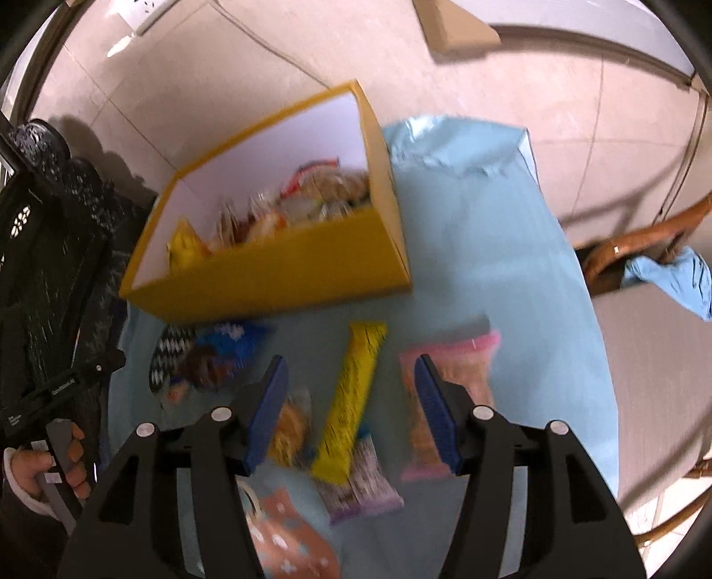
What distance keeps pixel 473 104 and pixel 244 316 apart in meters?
0.436

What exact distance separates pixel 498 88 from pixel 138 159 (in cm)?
62.8

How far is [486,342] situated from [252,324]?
22.3 cm

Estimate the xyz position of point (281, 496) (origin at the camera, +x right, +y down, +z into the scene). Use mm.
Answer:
(-67, 192, 198)

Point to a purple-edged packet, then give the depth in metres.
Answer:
[365, 480], 0.171 metres

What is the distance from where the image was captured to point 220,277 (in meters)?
0.207

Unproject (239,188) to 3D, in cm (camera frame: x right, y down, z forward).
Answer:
(-18.2, -16.6, 39.3)

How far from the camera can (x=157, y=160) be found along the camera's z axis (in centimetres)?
36.7

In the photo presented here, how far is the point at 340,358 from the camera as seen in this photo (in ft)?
0.796

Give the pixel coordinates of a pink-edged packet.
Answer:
[453, 379]

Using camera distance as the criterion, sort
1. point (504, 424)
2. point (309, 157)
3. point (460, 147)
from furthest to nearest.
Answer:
point (309, 157) > point (460, 147) > point (504, 424)

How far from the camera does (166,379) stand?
12.45 inches

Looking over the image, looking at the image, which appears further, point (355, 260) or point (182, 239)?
point (182, 239)

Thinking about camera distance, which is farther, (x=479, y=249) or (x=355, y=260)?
(x=479, y=249)

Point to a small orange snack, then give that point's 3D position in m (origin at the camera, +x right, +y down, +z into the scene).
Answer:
(289, 422), at (-0.052, 0.109, 0.205)

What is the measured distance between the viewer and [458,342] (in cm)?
21.0

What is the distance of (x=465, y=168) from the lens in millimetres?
283

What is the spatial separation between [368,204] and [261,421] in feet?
0.790

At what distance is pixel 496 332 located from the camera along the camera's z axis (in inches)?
7.87

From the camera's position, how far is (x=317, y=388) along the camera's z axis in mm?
237

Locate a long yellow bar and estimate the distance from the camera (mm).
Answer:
[351,401], 199 mm
